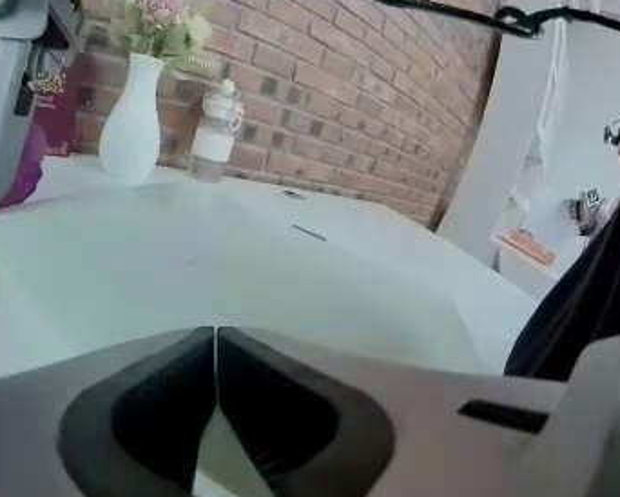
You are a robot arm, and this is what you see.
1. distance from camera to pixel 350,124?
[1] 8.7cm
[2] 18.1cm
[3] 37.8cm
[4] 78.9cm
4
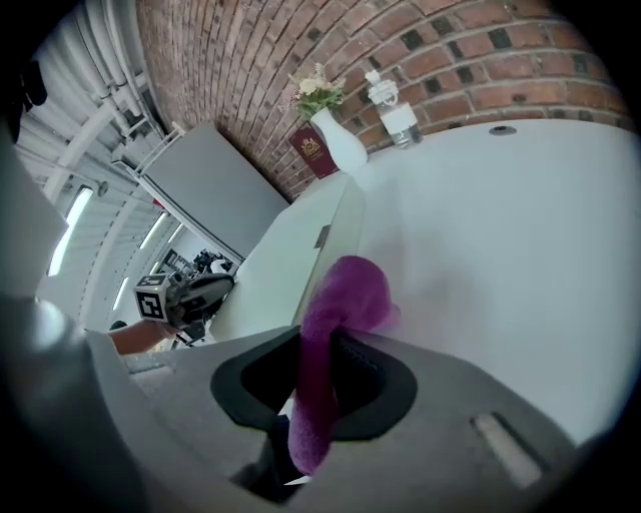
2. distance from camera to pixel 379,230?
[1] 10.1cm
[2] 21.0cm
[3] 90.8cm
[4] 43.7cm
2
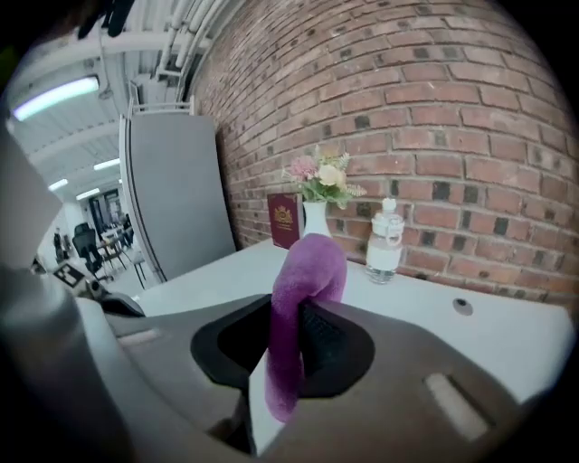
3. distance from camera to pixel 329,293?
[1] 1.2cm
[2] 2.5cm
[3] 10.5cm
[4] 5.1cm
3
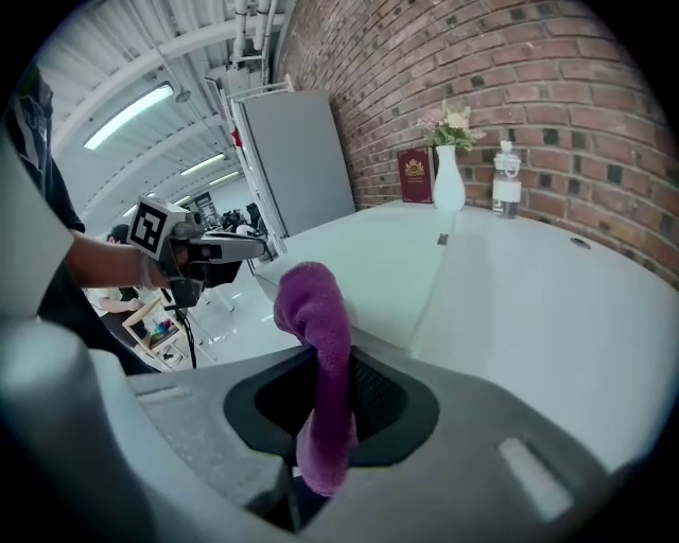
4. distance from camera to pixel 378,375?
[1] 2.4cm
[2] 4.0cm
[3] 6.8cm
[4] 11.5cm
3
